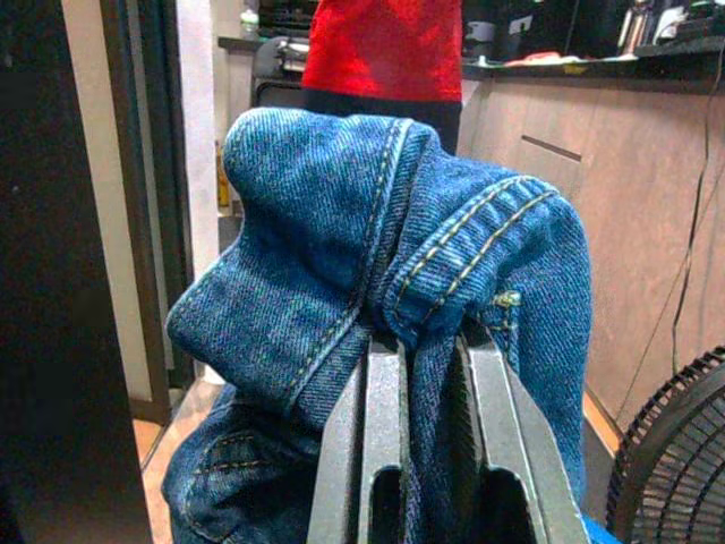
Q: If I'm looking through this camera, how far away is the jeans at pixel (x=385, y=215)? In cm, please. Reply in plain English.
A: The jeans at pixel (x=385, y=215) has a depth from the camera of 9.3 cm.
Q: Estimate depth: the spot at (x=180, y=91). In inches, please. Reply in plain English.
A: From the viewpoint of this photo, the spot at (x=180, y=91) is 34.3 in away.
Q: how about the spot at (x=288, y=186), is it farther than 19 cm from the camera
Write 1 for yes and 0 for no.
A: 0
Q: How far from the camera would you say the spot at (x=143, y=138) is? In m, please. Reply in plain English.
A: The estimated depth of the spot at (x=143, y=138) from the camera is 0.831 m.
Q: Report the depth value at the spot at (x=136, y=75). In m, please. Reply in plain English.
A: The distance from the camera to the spot at (x=136, y=75) is 0.788 m.
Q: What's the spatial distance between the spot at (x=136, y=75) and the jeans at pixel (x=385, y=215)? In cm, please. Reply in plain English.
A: A straight line from the spot at (x=136, y=75) to the jeans at pixel (x=385, y=215) would be 86.5 cm long.
